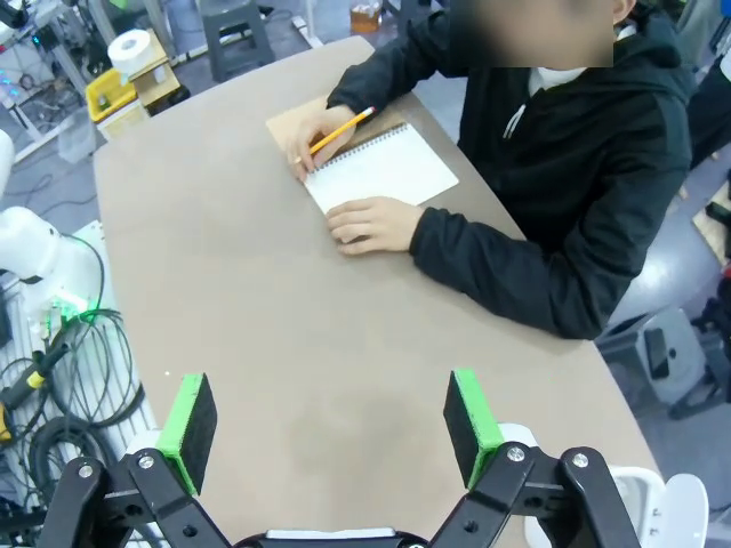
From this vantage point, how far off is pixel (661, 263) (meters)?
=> 1.56 m
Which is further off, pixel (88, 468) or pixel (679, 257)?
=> pixel (679, 257)
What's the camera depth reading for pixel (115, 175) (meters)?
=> 0.64 m
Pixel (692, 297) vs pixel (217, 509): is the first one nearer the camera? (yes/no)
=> no
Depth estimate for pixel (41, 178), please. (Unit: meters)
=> 1.71 m
